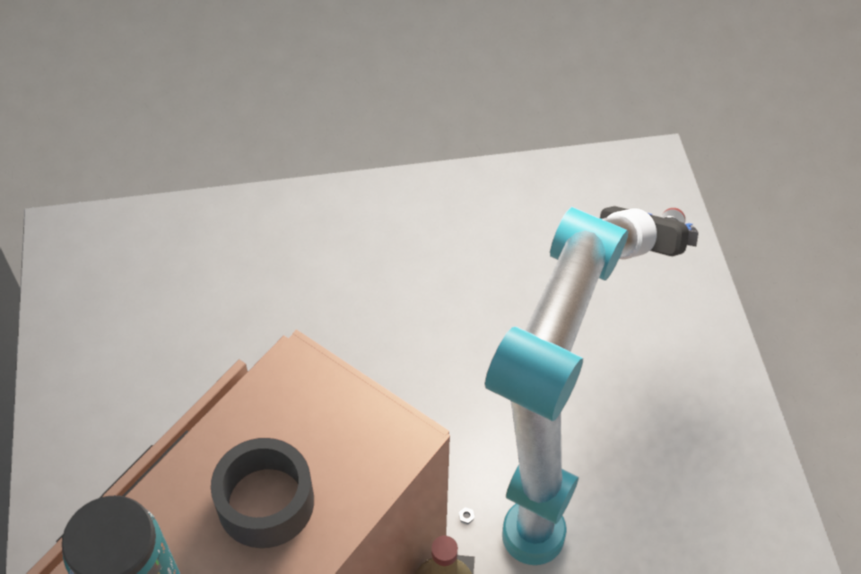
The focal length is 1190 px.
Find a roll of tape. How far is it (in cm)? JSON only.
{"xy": [250, 463], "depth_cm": 123.1}
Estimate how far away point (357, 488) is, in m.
1.238
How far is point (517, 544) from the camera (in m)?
1.628
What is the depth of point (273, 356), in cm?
133.1
